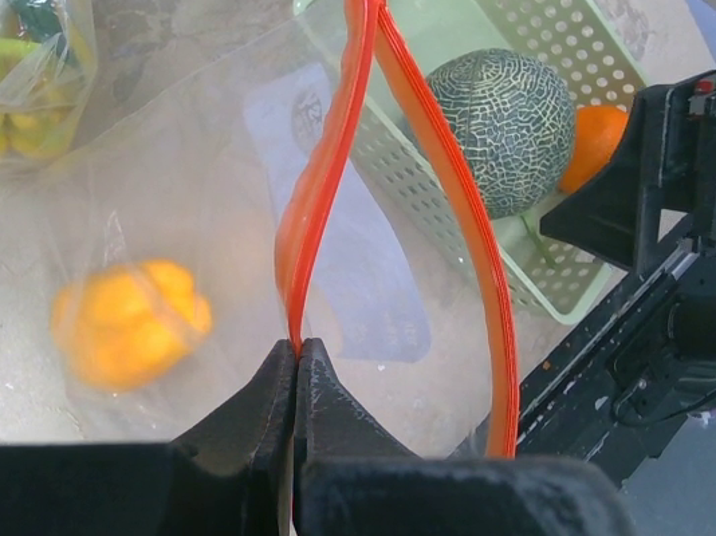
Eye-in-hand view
### For the orange-yellow bell pepper near (126, 323), is its width over 1 inch? True or false?
True

### For this image, determine the depth of the grey-green melon near (504, 102). (in inches) Roughly is fine.
13 inches.

### What's the camera's distance to the small orange fruit near (600, 123)? (in inches) Roughly is fine.
Its depth is about 16 inches.

